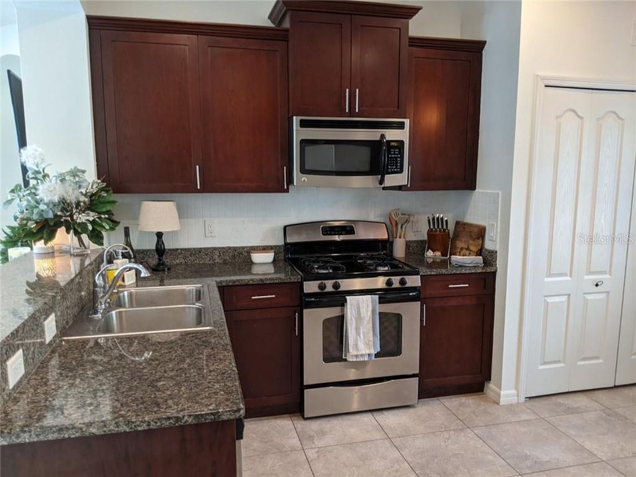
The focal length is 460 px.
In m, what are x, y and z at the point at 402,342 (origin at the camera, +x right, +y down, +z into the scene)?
(0.55, 0.67, 3.00)

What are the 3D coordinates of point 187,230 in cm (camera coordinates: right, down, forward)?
(-90, -5, 322)

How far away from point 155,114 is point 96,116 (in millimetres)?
330

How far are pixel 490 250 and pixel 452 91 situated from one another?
1.13 metres

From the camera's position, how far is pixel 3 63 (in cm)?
318

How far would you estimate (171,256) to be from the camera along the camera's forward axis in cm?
319

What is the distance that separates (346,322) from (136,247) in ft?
4.92

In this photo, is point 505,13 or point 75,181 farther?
point 505,13

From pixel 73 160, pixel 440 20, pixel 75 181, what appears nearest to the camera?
pixel 75 181

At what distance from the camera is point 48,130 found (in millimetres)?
2660

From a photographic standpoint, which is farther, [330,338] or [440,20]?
[440,20]

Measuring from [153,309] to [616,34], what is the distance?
327 cm

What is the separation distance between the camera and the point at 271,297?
9.25 ft

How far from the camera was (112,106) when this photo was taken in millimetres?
2742

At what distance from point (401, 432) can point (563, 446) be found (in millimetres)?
900

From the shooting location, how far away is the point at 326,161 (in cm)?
296

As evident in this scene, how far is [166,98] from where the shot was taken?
2807mm

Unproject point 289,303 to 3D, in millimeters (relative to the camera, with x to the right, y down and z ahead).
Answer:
(-172, 399, 2844)

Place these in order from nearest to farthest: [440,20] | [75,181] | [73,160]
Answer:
[75,181], [73,160], [440,20]

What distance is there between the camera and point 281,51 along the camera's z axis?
9.53 ft

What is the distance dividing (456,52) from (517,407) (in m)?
2.43

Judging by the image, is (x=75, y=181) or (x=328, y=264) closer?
(x=75, y=181)

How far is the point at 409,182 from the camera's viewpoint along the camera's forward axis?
3242 millimetres
